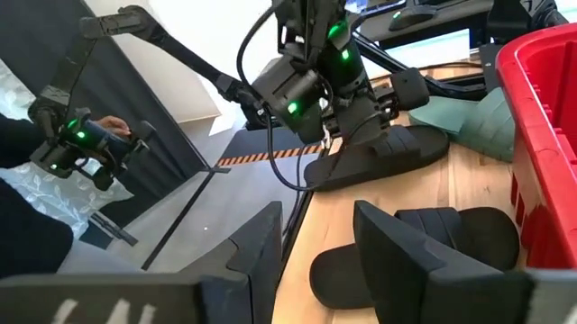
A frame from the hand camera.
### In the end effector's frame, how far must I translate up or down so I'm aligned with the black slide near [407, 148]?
The gripper should go 9.4 centimeters down.

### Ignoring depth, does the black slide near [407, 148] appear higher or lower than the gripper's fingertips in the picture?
The black slide near [407, 148] is higher in the picture.

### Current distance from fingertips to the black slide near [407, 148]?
Estimated at 42.4 centimeters.

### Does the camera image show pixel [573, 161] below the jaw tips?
No.

